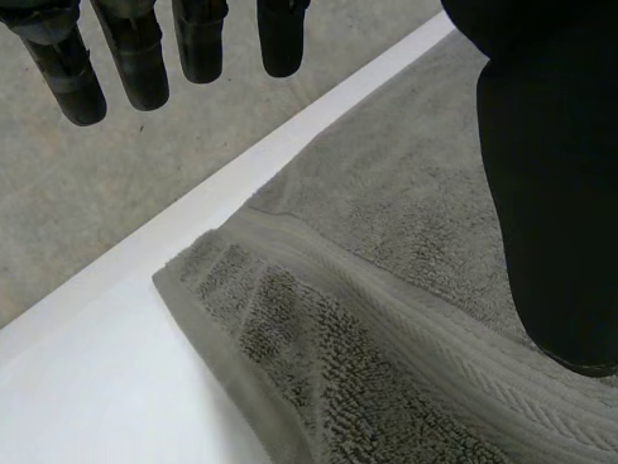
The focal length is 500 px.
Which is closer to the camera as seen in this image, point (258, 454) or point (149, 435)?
point (258, 454)

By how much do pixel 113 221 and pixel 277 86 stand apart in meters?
0.286

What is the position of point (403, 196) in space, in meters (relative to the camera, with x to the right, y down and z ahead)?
(0.056, -0.021, 0.298)

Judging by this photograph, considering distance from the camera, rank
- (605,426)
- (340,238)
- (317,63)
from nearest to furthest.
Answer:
(605,426)
(340,238)
(317,63)

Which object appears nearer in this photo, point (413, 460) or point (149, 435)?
point (413, 460)

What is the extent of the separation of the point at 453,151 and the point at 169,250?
0.946ft

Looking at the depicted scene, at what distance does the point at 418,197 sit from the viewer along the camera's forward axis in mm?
289

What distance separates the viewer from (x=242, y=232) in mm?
385

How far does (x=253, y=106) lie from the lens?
0.684 meters

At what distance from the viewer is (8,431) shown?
34.9cm

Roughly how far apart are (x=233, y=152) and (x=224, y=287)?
392mm

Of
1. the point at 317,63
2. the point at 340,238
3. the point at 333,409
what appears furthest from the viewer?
the point at 317,63

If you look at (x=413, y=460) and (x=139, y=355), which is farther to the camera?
(x=139, y=355)

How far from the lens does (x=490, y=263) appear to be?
213 millimetres

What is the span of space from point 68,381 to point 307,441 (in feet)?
0.837

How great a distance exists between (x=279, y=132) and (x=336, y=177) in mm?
326

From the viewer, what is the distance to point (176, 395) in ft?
0.862

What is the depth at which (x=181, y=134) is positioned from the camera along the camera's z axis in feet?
2.149

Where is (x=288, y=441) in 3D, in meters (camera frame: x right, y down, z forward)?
(-0.008, 0.081, 0.187)

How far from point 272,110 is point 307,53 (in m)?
0.092

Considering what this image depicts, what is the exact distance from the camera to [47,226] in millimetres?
615

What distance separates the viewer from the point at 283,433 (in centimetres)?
19.2

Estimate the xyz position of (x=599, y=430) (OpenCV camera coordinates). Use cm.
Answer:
(7.9, 5.4, 13.3)
